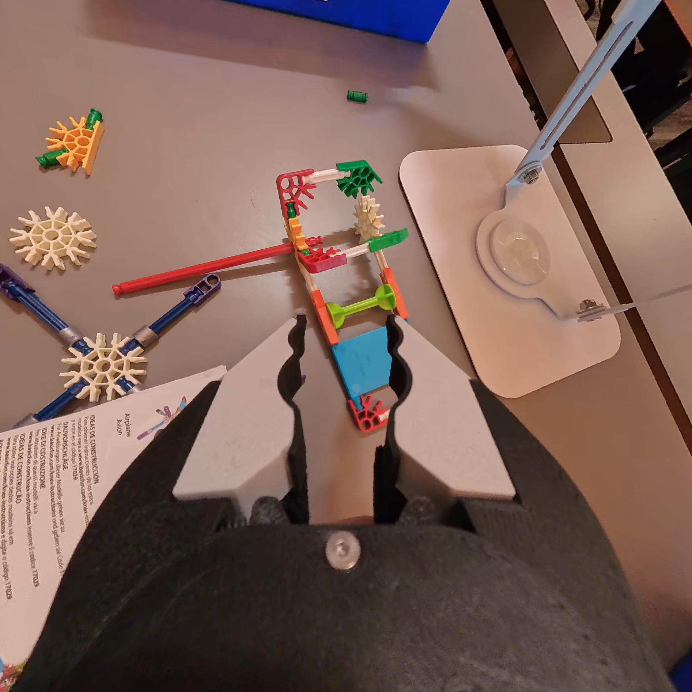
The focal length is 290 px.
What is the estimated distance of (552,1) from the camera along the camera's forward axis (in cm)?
39.0

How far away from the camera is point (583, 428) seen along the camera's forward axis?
243mm

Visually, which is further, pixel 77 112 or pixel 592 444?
pixel 592 444

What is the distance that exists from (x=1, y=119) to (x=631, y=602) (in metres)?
0.343

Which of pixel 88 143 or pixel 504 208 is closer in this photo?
pixel 88 143

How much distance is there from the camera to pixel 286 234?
0.215 metres

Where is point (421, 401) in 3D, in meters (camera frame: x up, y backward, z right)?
(-0.016, -0.085, 0.022)

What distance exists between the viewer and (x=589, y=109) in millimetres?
354

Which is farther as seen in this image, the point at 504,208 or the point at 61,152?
the point at 504,208

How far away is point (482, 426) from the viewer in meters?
0.077

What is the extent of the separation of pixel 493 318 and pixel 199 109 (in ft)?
0.914

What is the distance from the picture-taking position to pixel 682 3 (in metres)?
0.982

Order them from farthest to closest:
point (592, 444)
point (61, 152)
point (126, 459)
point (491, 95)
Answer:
point (491, 95) > point (592, 444) > point (61, 152) > point (126, 459)

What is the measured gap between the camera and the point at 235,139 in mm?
223

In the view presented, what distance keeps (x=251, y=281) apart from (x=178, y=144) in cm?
11.3

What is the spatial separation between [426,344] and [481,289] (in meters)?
0.165

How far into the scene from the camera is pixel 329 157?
24.1 centimetres

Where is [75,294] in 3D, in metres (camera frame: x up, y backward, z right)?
(0.030, -0.172, -0.157)

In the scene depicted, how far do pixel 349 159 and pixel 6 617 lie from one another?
1.062ft

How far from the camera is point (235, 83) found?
0.768 ft

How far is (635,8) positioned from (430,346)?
0.210 m

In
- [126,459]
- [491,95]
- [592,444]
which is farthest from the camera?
[491,95]

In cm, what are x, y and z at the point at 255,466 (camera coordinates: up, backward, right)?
(-2.7, -6.6, -2.0)
